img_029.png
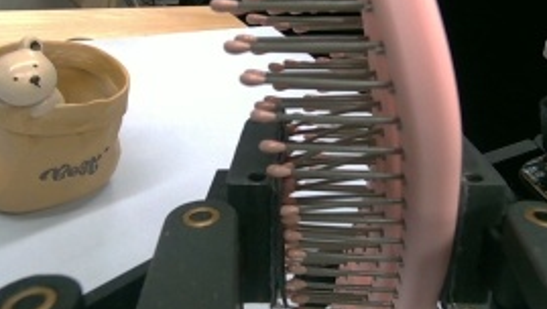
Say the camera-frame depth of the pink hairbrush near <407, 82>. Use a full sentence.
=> The camera is separated from the pink hairbrush near <407, 82> by 6.6 cm.
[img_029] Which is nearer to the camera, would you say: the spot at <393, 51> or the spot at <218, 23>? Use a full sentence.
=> Between the spot at <393, 51> and the spot at <218, 23>, the one more in the foreground is the spot at <393, 51>.
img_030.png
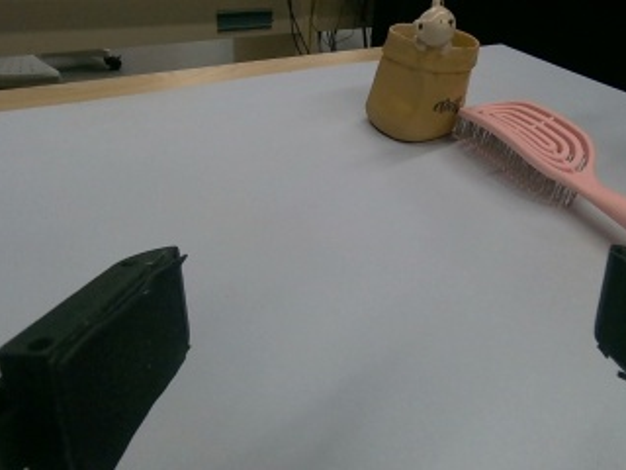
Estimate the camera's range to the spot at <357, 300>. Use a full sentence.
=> The distance from the camera to the spot at <357, 300> comes out to 21.2 cm.
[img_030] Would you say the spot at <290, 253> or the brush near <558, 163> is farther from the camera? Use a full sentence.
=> As for the spot at <290, 253> and the brush near <558, 163>, the farther away is the brush near <558, 163>.
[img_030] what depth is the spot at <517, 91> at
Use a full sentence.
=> The distance from the camera to the spot at <517, 91> comes out to 48.4 cm.
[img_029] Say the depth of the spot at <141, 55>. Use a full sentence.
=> The distance between the lens and the spot at <141, 55> is 44.1 cm.
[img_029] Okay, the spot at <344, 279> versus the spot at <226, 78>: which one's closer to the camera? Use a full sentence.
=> Of the two, the spot at <344, 279> and the spot at <226, 78>, the one nearest the camera is the spot at <344, 279>.
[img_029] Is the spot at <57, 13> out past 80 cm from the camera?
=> No.
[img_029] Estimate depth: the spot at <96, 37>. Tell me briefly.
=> The depth of the spot at <96, 37> is 46.5 cm.
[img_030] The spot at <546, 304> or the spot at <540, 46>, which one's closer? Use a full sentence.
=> For the spot at <540, 46> versus the spot at <546, 304>, closer to the camera is the spot at <546, 304>.
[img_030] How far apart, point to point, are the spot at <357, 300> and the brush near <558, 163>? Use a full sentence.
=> Between the spot at <357, 300> and the brush near <558, 163>, the distance is 18.8 cm.
